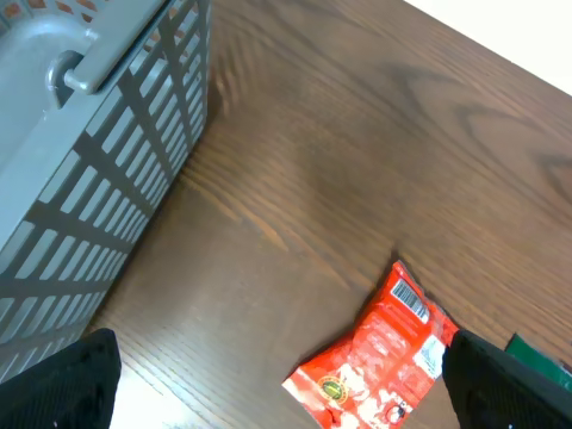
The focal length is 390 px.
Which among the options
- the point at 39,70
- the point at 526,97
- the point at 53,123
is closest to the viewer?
the point at 53,123

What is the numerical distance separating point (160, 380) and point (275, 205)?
20.9cm

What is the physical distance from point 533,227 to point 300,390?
31.6cm

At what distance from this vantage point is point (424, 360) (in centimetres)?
36.0

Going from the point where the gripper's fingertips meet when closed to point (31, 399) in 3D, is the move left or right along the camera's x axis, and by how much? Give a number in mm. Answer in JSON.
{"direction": "left", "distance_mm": 42}

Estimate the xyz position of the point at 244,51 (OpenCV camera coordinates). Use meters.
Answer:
(-0.049, -0.194, 0.459)

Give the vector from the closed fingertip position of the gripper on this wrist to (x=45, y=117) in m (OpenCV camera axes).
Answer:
(-0.084, -0.069, 0.042)

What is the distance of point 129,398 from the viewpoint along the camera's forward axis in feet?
1.194

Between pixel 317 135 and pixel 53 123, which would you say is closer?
pixel 53 123

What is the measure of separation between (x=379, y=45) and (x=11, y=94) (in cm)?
42.0

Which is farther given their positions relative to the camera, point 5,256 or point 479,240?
point 479,240

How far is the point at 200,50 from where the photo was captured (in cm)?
26.1

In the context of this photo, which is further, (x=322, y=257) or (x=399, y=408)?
(x=322, y=257)

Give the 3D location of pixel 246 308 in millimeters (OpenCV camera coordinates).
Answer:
(-41, 95, 392)

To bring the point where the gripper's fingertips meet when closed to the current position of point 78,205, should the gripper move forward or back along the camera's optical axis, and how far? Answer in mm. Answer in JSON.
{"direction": "forward", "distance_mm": 101}

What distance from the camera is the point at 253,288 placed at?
397 millimetres

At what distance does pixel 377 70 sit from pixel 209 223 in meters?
0.271

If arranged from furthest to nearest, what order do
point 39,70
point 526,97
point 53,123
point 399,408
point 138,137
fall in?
point 526,97 > point 39,70 > point 399,408 > point 138,137 > point 53,123

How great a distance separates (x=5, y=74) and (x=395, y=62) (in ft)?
1.438

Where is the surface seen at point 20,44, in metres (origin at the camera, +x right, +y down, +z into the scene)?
(-0.285, -0.183, 0.406)

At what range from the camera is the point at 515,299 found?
0.421 m

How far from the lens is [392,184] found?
437 millimetres

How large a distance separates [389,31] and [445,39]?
0.237 feet

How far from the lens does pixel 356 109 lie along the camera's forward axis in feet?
1.491

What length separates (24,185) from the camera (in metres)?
0.129

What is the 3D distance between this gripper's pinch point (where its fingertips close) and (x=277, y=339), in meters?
0.307

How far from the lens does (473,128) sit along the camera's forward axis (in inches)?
18.23
